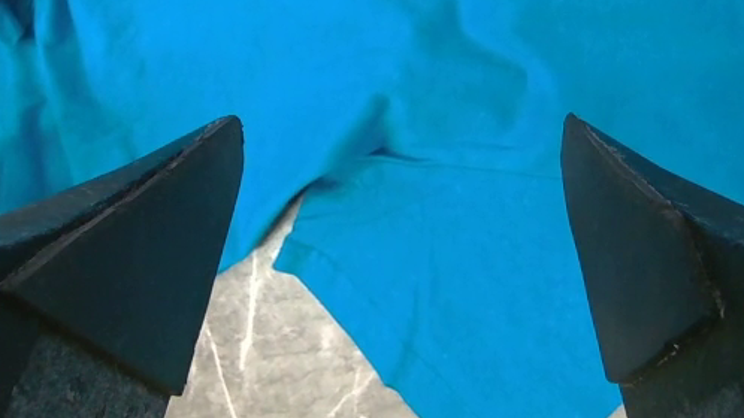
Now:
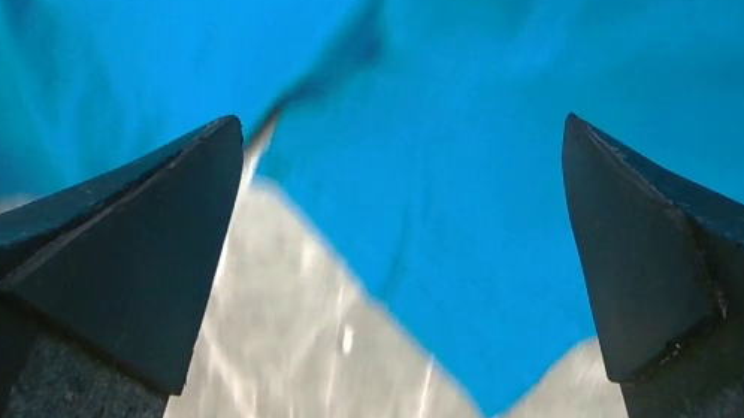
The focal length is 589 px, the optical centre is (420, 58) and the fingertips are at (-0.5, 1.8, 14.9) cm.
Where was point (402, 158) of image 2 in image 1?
[411, 246]
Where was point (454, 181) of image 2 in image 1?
[459, 269]
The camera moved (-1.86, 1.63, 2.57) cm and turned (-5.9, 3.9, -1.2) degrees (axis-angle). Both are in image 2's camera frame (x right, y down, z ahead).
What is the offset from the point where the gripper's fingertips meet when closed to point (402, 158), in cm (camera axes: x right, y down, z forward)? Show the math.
Same point in image 1: (411, 246)
Lens distortion: small
Corrected for the turn = (411, 246) rotated by (5.9, -3.9, 1.2) degrees = (368, 181)
Shift in x = 368 - 402 = -34 px
Pixels from centre = 368 - 420 = -52 px
Depth = (focal length · move right - pixels from centre · move ahead) / shift = (589 · (-1.86) - (-52) · 2.57) / (-34) = (-1095.54 - (-133.64)) / (-34) = -961.9 / (-34) = 28.3 cm
Right of the camera = (x - centre x) · depth / focal length = (402 - 420) · 28.3 / 589 = -0.9 cm
Down from the camera = (y - centre y) · depth / focal length = (158 - 58) · 28.3 / 589 = 4.8 cm
Offset = (right, down, depth) - fingertips = (-0.9, 4.8, 28.3) - (-0.5, 1.8, 14.9) = (-0.4, 3.0, 13.4) cm
Between the fingers? no
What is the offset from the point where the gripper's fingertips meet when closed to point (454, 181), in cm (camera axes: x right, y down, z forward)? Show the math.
Same point in image 1: (459, 269)
Lens distortion: small
Corrected for the turn = (459, 269) rotated by (5.9, -3.9, 1.2) degrees = (415, 203)
Shift in x = 415 - 454 = -39 px
Pixels from centre = 415 - 420 = -5 px
Depth = (focal length · move right - pixels from centre · move ahead) / shift = (589 · (-1.86) - (-5) · 2.57) / (-39) = (-1095.54 - (-12.85)) / (-39) = -1082.69 / (-39) = 27.8 cm
Right of the camera = (x - centre x) · depth / focal length = (454 - 420) · 27.8 / 589 = 1.6 cm
Down from the camera = (y - centre y) · depth / focal length = (181 - 58) · 27.8 / 589 = 5.8 cm
Offset = (right, down, depth) - fingertips = (1.6, 5.8, 27.8) - (-0.5, 1.8, 14.9) = (2.1, 4.0, 12.9) cm
Between the fingers? no
